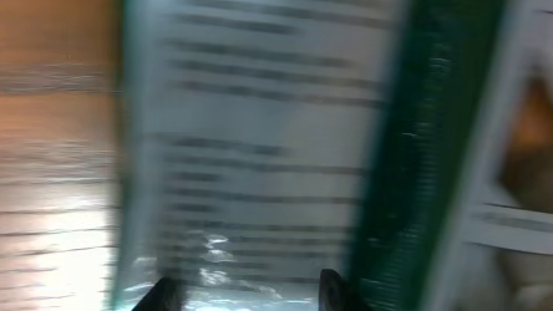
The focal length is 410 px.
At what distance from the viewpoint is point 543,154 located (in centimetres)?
11.0

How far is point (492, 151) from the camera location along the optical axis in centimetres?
10.8

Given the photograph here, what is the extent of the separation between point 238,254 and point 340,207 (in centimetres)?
2.9

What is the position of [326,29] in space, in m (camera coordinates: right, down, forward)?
(0.011, -0.029, 0.095)

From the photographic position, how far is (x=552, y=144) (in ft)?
0.360

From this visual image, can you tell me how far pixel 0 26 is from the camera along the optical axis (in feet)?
0.263

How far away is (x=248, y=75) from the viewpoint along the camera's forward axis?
0.094 meters

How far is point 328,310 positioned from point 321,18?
64 mm

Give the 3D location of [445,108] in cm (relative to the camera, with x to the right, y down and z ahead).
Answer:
(4.2, -1.2, 10.4)

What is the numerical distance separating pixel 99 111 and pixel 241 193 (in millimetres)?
39

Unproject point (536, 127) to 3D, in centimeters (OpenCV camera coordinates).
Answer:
(6.5, -0.7, 10.8)

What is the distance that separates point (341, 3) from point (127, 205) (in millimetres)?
69

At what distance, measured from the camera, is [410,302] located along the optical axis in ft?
0.370

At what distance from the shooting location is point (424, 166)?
4.21 inches

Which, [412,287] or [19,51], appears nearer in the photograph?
[19,51]

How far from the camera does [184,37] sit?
8.9 centimetres

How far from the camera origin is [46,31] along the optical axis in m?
0.082

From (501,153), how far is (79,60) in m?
0.105

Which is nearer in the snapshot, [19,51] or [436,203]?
[19,51]

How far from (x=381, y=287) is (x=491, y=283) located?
0.030 m
